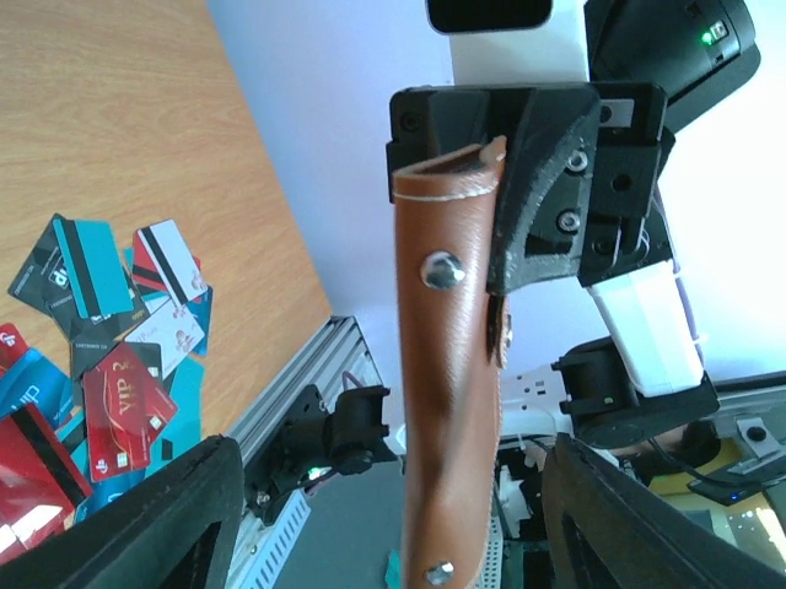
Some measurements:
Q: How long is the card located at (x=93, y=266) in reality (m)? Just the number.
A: 0.086
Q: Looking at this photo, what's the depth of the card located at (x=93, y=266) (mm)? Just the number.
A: 415
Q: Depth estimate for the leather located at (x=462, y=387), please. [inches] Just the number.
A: 3.6
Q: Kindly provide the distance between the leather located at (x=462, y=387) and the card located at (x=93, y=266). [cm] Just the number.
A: 42.5
